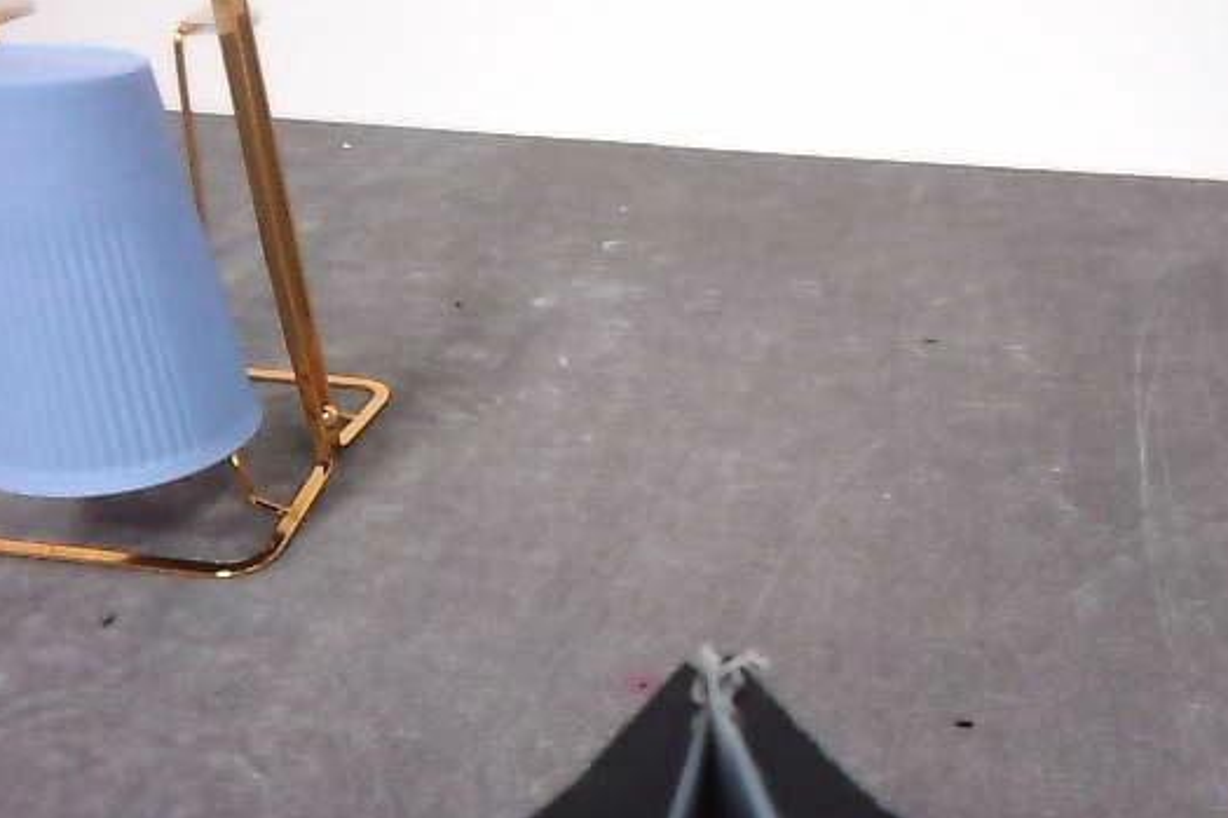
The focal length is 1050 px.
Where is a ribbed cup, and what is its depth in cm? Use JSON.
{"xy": [101, 362], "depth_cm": 28.0}
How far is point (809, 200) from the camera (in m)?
0.646
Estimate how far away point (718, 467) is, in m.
0.392
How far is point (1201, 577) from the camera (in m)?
0.347
